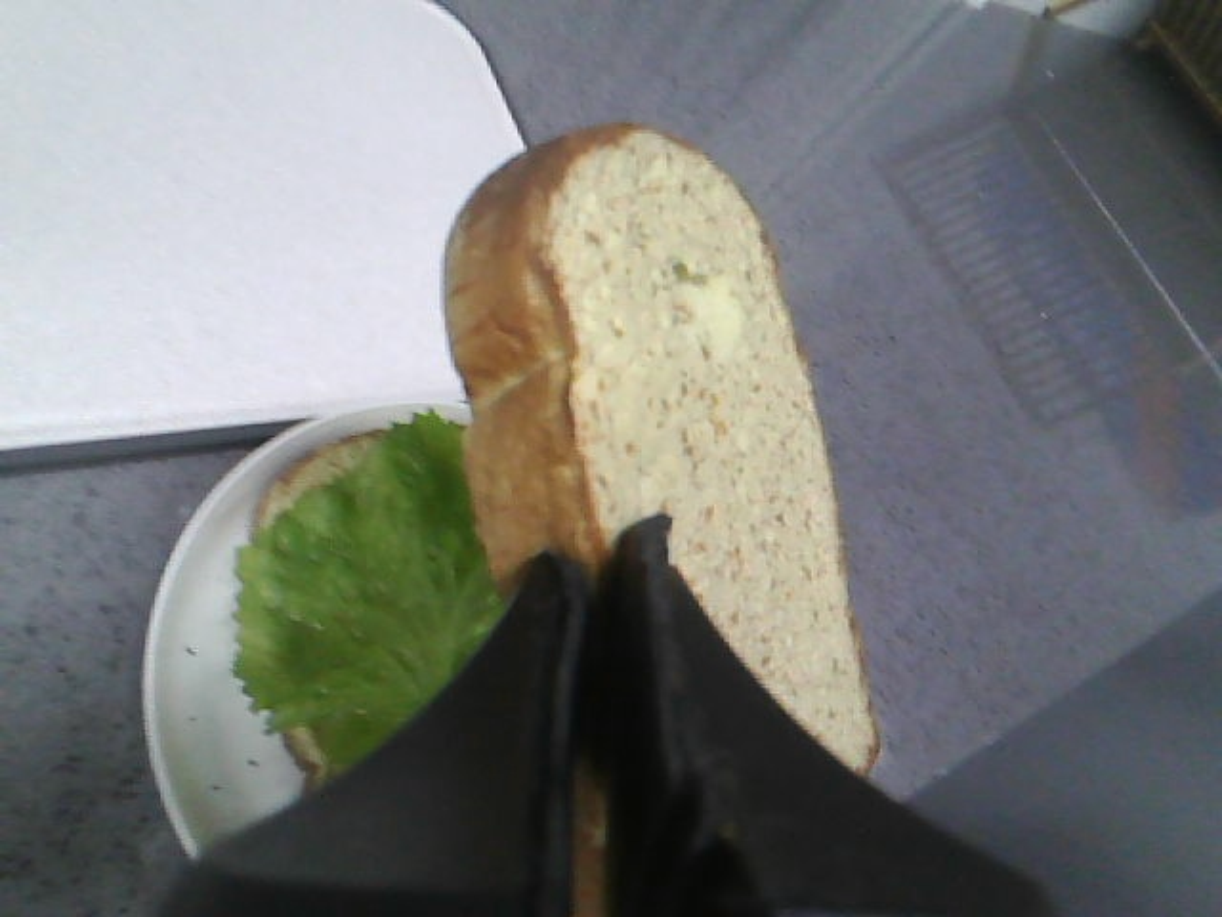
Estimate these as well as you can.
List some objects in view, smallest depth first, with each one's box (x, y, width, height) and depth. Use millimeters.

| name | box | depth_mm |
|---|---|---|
| white plate | [143, 403, 327, 453] | 247 |
| green lettuce leaf | [233, 413, 271, 363] | 264 |
| white cutting board | [0, 0, 521, 449] | 336 |

